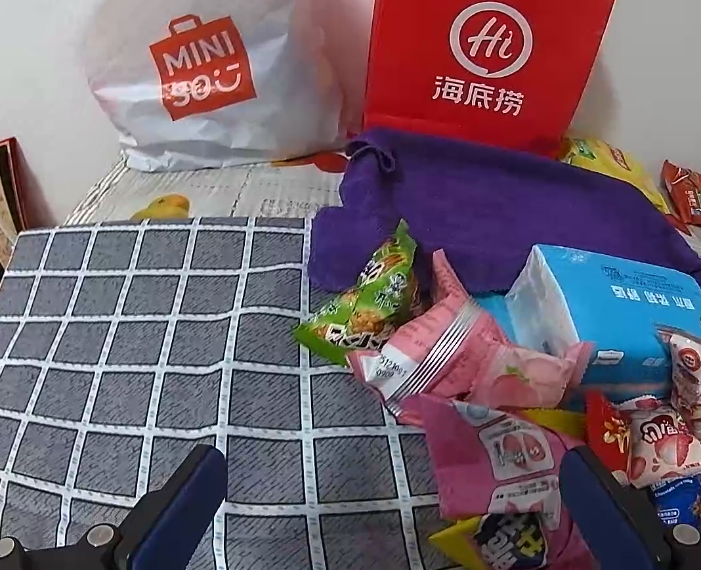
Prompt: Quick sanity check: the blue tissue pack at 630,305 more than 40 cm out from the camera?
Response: No.

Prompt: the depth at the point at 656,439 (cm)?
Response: The point at 656,439 sits about 16.4 cm away.

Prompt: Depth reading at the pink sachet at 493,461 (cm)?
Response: Somewhere near 12.5 cm.

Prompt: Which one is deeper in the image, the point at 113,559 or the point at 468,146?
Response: The more distant is the point at 468,146.

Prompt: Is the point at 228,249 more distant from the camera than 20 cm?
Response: Yes.

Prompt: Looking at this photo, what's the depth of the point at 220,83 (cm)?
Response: 32.4 cm or so.

